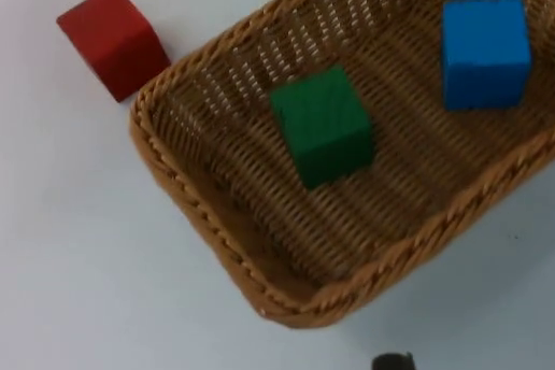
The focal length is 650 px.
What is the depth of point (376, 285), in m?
0.35
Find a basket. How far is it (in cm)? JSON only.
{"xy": [309, 255], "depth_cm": 41.2}
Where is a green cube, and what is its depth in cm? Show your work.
Location: (324, 121)
Edges: (307, 77), (345, 175)
Apparent size = sqrt((345 - 307)^2 + (175 - 77)^2) = 105 px
True size: about 6.7 cm
Distance from the camera = focal length * true size / apparent size = 650 * 6.7 / 105 = 41.5 cm
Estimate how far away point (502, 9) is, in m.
0.41
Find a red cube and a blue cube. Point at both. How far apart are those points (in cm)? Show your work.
Red cube: at (113, 37), depth: about 44.0 cm
Blue cube: at (486, 47), depth: about 40.0 cm
Difference across the image: about 24.0 cm
Depth difference = 44.0 - 40.0 = 4.0 cm
Distance = sqrt(difference across the image^2 + depth difference^2) = sqrt(24.0^2 + 4.0^2) = 24.3 cm
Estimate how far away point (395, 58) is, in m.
0.47
